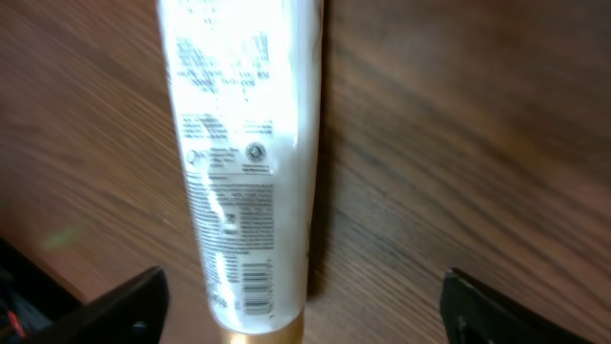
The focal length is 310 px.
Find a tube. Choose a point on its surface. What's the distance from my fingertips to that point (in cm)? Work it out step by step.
Where the fingertips would meet: pixel (301, 284), depth ≈ 9.5 cm
Tube: pixel (242, 43), depth ≈ 10.9 cm
Ahead = object depth − fingertip depth = 10.9 − 9.5 = 1.4 cm
Right of the fingertips ≈ -2.1 cm
Down from the fingertips ≈ -7.9 cm
Distance = √(ahead² + right² + down²) = √(1.4² + (-2.1)² + (-7.9)²) = 8.3 cm
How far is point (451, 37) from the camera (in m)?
0.105
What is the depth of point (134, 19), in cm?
15.7
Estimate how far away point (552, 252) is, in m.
0.118
